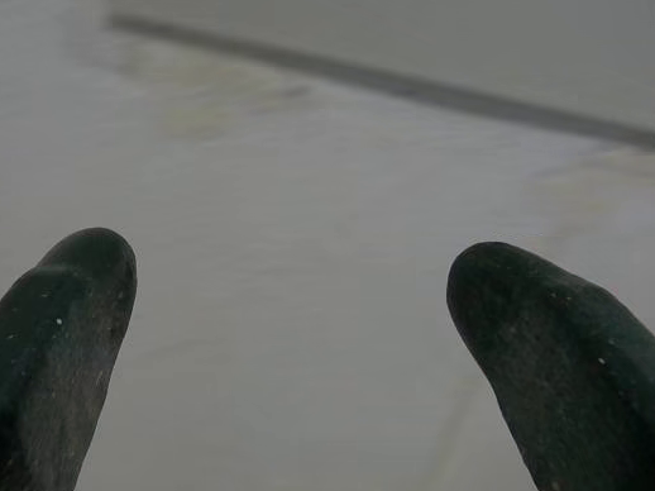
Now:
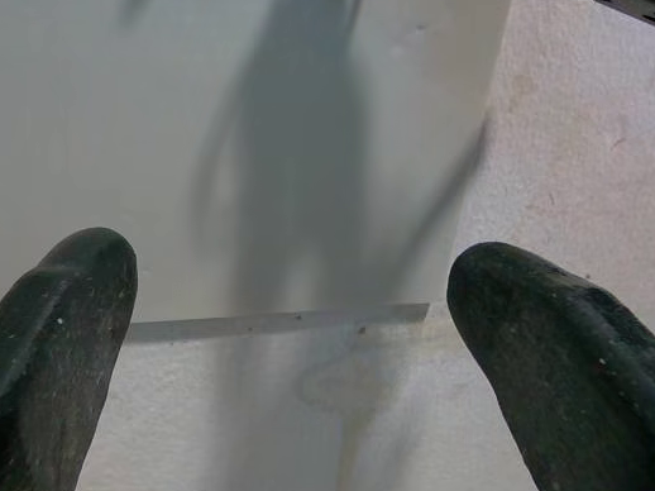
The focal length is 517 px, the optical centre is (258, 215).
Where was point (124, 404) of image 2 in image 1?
[342, 175]
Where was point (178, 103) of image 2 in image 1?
out of view
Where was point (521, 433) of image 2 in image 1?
on the gripper
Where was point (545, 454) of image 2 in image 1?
on the gripper
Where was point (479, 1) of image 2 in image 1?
out of view
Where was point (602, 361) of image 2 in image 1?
on the gripper
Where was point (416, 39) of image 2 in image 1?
out of view
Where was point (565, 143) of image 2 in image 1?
out of view
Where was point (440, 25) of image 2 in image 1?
out of view
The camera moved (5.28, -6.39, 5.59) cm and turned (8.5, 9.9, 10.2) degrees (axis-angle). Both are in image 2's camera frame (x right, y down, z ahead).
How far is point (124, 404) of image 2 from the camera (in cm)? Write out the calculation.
In image 1: (342, 175)
Lens distortion: small
With the camera's turn undone = (342, 175) rotated by (-8.5, -9.9, -10.2) degrees = (251, 245)
Parallax in y = 245 - 404 = -159 px
Pixels from centre = 245 - 215 = 30 px
Depth = (focal length * move down - pixels from centre * move ahead) / parallax = (517 * (-6.39) - 30 * 5.59) / (-159) = (-3303.63 - 167.7) / (-159) = -3471.33 / (-159) = 21.8 cm
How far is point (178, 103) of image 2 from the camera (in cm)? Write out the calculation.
In image 1: out of view, so can't triangulate
Depth ≈ 17.6 cm
